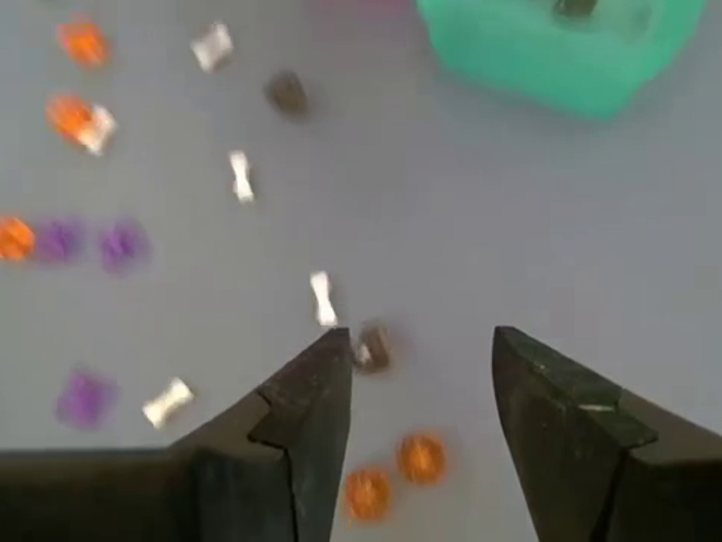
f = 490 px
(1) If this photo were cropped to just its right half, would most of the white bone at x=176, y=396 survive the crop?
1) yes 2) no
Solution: 2
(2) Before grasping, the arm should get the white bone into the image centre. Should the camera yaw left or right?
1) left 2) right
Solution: 1
